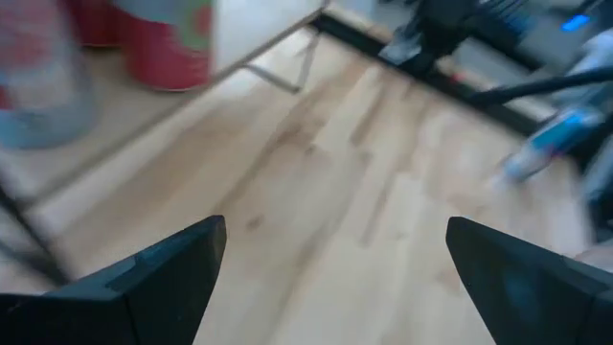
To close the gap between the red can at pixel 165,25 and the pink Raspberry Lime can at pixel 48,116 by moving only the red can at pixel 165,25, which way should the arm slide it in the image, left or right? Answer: Left
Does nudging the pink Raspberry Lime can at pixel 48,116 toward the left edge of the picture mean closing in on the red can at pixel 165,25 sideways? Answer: No
